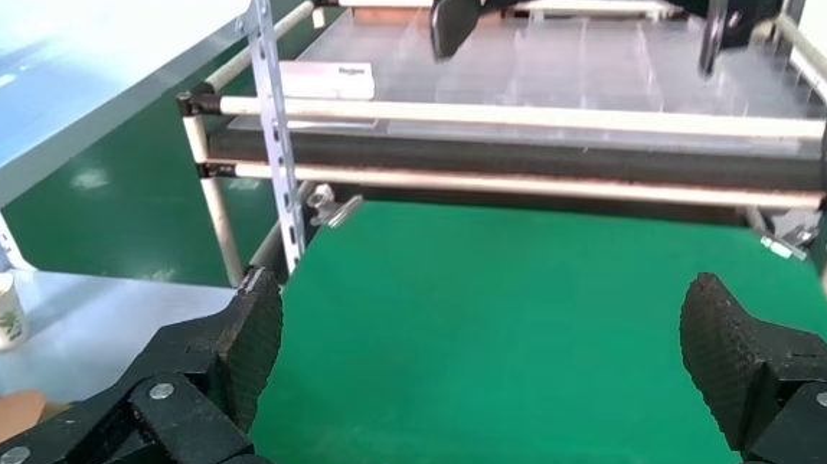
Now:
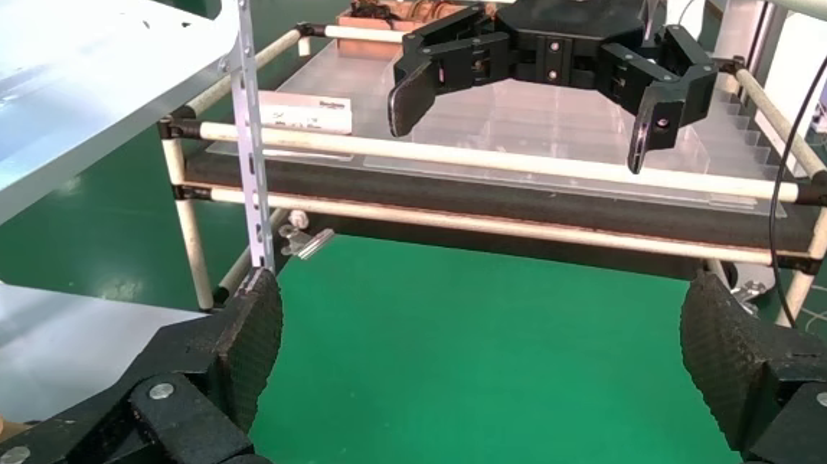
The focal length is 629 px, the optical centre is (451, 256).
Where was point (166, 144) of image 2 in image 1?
[187, 122]
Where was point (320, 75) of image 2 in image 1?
[337, 44]
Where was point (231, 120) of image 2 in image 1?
[251, 90]
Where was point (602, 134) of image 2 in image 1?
[632, 86]
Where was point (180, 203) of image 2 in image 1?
[206, 182]
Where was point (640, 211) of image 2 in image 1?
[677, 161]
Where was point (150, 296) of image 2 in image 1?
[181, 277]
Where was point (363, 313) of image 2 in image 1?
[399, 277]
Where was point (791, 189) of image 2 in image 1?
out of view
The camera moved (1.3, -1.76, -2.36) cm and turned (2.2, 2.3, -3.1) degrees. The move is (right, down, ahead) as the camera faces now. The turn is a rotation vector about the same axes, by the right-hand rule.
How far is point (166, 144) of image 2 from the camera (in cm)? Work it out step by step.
Same point in image 1: (187, 122)
Lens distortion: small
With the camera's turn undone = (187, 122) rotated by (-2.2, -2.3, 3.1) degrees = (166, 130)
Parallax in y = 130 − 144 = -14 px
Pixels from centre = 130 − 256 = -126 px
Depth = (focal length × move down − pixels from centre × move ahead) / parallax = (629 × (-1.76) − (-126) × (-2.36)) / (-14) = (-1107.04 − 297.36) / (-14) = -1404.4 / (-14) = 100.3 cm
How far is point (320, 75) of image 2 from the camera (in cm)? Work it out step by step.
Same point in image 1: (337, 44)
Lens distortion: small
With the camera's turn undone = (337, 44) rotated by (-2.2, -2.3, 3.1) degrees = (323, 63)
Parallax in y = 63 − 75 = -12 px
Pixels from centre = 63 − 256 = -193 px
Depth = (focal length × move down − pixels from centre × move ahead) / parallax = (629 × (-1.76) − (-193) × (-2.36)) / (-12) = (-1107.04 − 455.48) / (-12) = -1562.52 / (-12) = 130.2 cm
